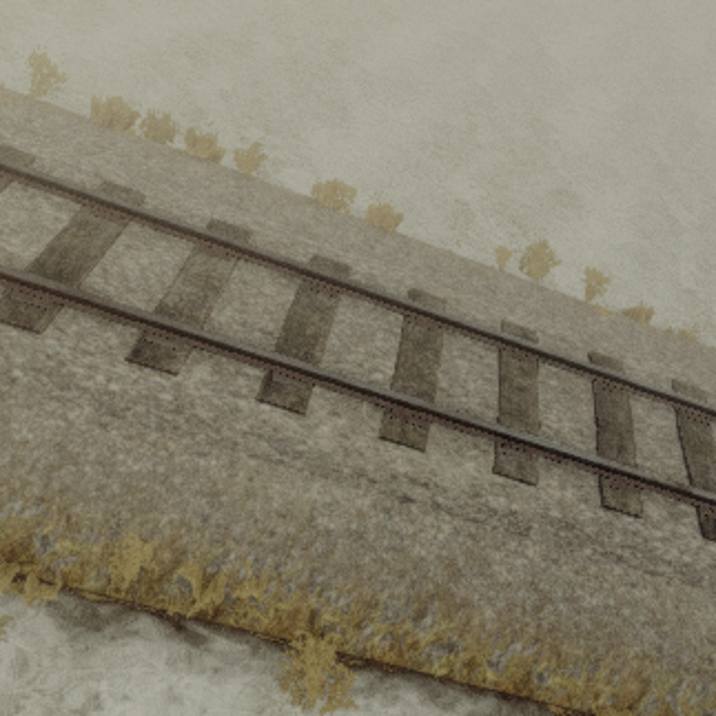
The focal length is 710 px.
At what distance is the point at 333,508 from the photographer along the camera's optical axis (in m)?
7.98

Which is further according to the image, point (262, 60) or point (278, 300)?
point (262, 60)

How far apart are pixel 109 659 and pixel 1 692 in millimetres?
814

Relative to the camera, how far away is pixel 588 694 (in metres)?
7.97

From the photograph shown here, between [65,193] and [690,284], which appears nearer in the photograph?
[65,193]

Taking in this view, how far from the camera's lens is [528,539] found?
27.4ft

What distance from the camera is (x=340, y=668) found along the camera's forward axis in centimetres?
735

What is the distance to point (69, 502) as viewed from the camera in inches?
293

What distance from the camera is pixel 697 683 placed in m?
8.04

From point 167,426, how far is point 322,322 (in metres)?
2.20

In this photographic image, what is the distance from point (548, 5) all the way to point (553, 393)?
1812 centimetres

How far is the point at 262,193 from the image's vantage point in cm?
1066

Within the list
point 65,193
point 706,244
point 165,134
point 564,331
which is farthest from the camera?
point 706,244

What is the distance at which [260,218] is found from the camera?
10.3m

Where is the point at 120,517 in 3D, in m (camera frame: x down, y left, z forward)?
(1.37, 2.12, 7.48)

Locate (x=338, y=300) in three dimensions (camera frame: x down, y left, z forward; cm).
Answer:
(-81, 22, 948)

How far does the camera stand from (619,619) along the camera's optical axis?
26.6 ft

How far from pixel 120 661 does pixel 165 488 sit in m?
1.47

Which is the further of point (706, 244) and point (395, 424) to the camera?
point (706, 244)

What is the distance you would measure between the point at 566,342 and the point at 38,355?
21.9 feet

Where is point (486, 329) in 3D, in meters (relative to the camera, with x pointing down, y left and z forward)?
(-0.42, -1.78, 9.67)

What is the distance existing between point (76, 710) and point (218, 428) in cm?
253

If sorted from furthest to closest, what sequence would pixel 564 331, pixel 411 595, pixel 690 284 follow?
pixel 690 284
pixel 564 331
pixel 411 595
